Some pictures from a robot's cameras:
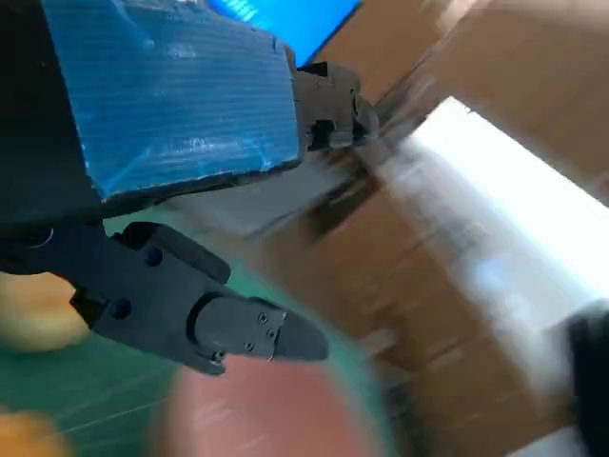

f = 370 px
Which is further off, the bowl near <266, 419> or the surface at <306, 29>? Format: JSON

{"value": "surface at <306, 29>"}

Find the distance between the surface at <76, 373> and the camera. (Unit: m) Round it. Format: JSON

{"value_m": 0.3}

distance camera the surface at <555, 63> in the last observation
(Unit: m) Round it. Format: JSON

{"value_m": 2.4}

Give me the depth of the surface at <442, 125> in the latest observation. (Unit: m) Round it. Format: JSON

{"value_m": 2.9}

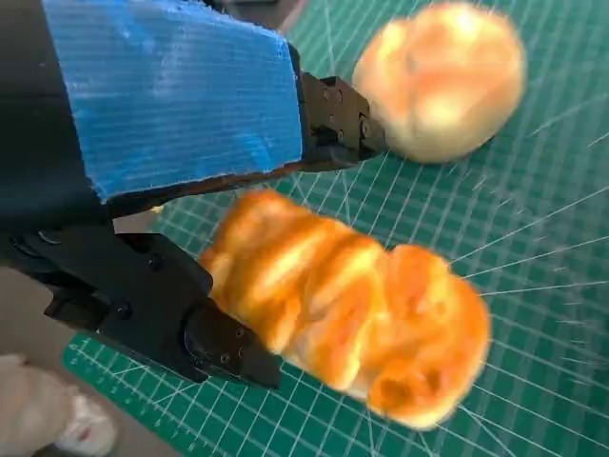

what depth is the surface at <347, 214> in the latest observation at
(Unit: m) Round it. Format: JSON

{"value_m": 0.2}

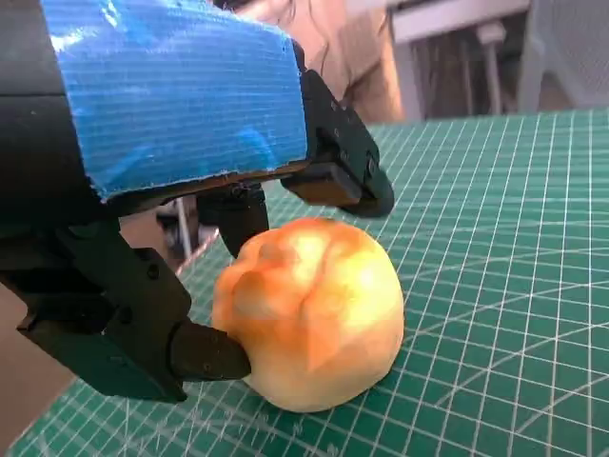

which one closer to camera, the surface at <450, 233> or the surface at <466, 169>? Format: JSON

{"value": "surface at <450, 233>"}

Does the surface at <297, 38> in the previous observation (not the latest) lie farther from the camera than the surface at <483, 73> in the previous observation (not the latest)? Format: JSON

{"value": true}

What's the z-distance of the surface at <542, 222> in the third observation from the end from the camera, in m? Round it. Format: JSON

{"value_m": 2.0}

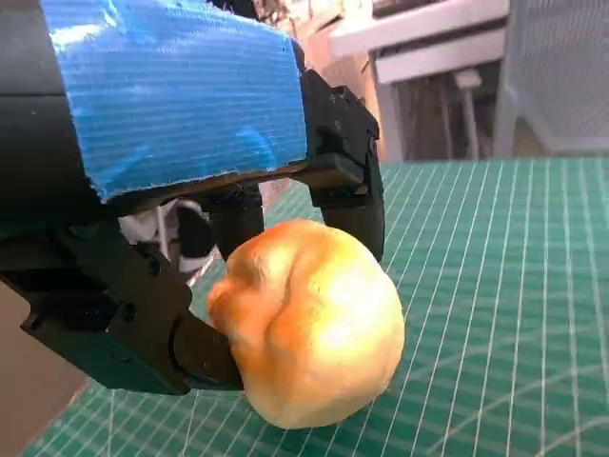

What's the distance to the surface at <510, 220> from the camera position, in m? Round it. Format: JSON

{"value_m": 0.2}

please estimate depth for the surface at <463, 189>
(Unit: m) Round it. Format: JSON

{"value_m": 0.3}

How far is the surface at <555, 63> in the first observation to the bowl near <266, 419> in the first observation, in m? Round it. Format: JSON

{"value_m": 2.9}

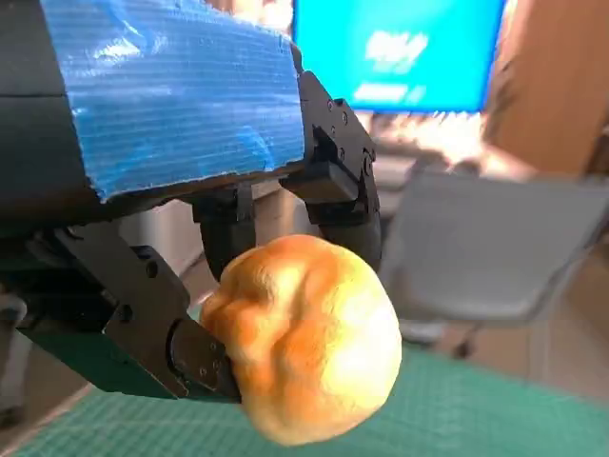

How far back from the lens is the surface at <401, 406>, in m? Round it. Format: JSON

{"value_m": 0.3}

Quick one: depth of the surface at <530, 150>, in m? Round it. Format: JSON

{"value_m": 3.4}

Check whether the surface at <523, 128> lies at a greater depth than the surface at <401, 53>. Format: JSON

{"value": true}

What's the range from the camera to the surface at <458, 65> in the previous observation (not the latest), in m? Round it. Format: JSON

{"value_m": 0.9}

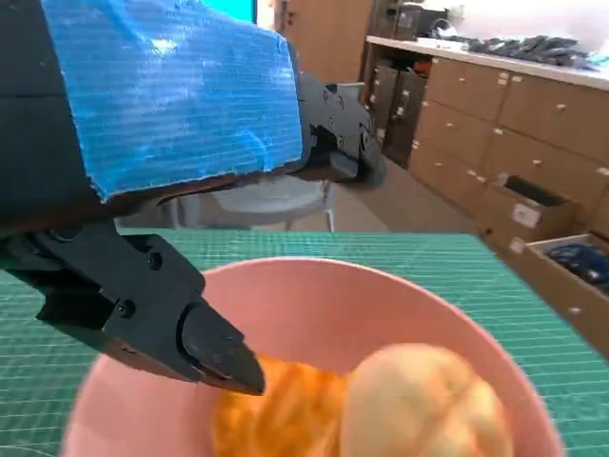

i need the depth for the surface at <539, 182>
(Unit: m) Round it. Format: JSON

{"value_m": 1.8}

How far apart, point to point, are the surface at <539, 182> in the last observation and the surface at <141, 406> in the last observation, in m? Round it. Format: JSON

{"value_m": 2.0}

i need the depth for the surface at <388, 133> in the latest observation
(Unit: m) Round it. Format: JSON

{"value_m": 3.1}

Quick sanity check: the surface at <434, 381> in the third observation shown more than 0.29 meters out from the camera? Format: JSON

{"value": false}

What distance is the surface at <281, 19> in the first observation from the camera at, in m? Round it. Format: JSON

{"value_m": 1.3}

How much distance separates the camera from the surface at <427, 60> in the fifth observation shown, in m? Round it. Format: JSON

{"value_m": 1.2}

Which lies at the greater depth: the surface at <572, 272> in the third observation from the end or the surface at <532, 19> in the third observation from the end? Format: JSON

{"value": "surface at <532, 19> in the third observation from the end"}

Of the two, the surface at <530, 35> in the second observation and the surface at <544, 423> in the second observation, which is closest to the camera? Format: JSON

{"value": "surface at <544, 423> in the second observation"}

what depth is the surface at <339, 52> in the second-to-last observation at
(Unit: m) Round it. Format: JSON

{"value_m": 1.2}

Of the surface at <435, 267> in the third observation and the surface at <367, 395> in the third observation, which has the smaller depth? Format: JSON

{"value": "surface at <367, 395> in the third observation"}

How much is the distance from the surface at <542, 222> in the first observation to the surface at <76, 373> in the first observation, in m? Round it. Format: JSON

{"value_m": 2.3}

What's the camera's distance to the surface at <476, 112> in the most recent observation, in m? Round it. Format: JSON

{"value_m": 2.1}

